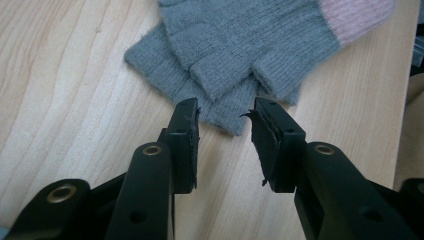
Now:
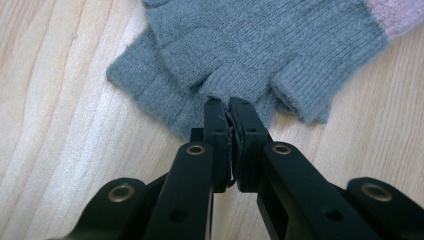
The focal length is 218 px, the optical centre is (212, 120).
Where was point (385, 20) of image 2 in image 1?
[337, 29]
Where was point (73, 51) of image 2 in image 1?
[97, 41]
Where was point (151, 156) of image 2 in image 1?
[157, 126]
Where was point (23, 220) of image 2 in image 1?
[49, 172]
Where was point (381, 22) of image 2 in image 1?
[334, 30]
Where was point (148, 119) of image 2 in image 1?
[156, 97]
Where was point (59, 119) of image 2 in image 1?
[83, 93]
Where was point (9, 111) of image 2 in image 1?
[42, 85]
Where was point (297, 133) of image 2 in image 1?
hidden
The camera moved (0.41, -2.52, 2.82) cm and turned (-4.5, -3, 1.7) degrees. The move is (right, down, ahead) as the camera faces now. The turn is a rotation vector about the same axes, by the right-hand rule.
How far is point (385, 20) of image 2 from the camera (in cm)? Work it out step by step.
In image 1: (337, 29)
Lens distortion: small
Without the rotation = (337, 29) rotated by (4.5, 3, -1.7) degrees = (355, 1)
Shift in x = 355 - 385 = -30 px
Pixels from centre = 355 - 212 = 143 px
Depth = (focal length × move right - pixels from centre × move ahead) / shift = (218 × 0.41 - 143 × 2.82) / (-30) = (89.38 - 403.26) / (-30) = -313.88 / (-30) = 10.5 cm
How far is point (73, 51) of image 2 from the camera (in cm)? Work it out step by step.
In image 1: (97, 41)
Lens distortion: small
Without the rotation = (97, 41) rotated by (4.5, 3, -1.7) degrees = (105, 27)
Shift in x = 105 - 73 = 32 px
Pixels from centre = 105 - 212 = -107 px
Depth = (focal length × move right - pixels from centre × move ahead) / shift = (218 × 0.41 - (-107) × 2.82) / 32 = (89.38 - (-301.74)) / 32 = 391.12 / 32 = 12.2 cm
